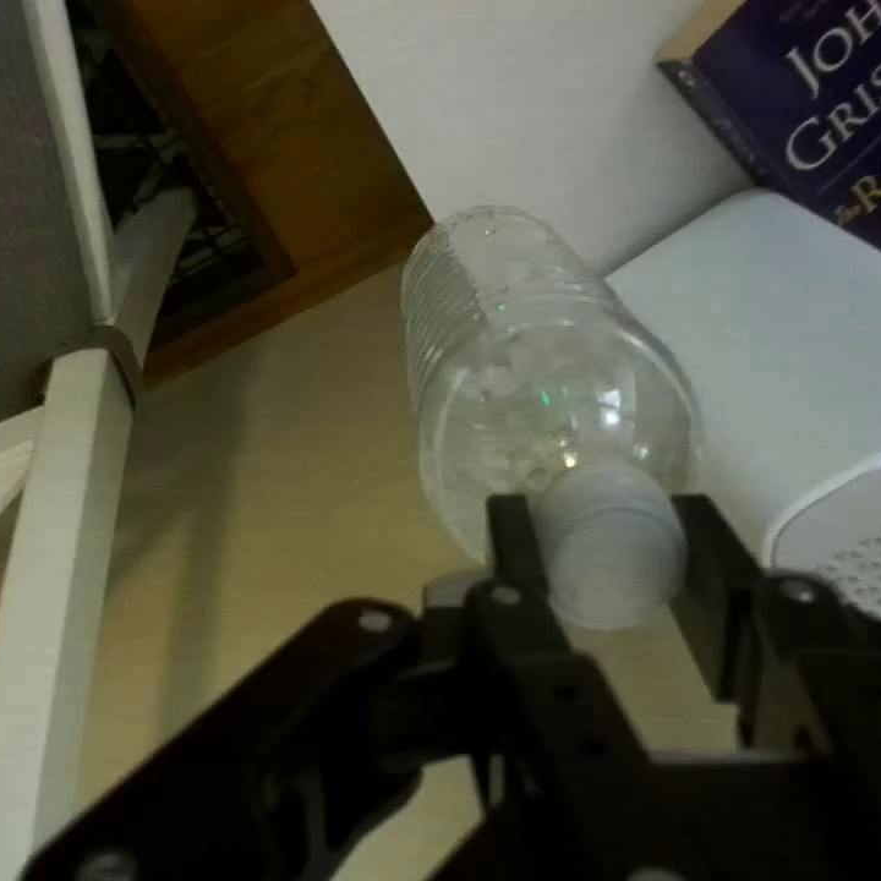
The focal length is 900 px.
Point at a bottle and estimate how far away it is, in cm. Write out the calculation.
Location: (548, 387)
Edges: (419, 433), (692, 399)
Size in the image = √((692 - 419)² + (433 - 399)²) = 275 px
Actual size ≈ 6.0 cm
Distance = focal length × actual size / size in the image = 900 × 6.0 / 275 = 19.6 cm
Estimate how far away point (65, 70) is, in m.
0.489
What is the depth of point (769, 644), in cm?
11.7
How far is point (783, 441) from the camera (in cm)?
26.9
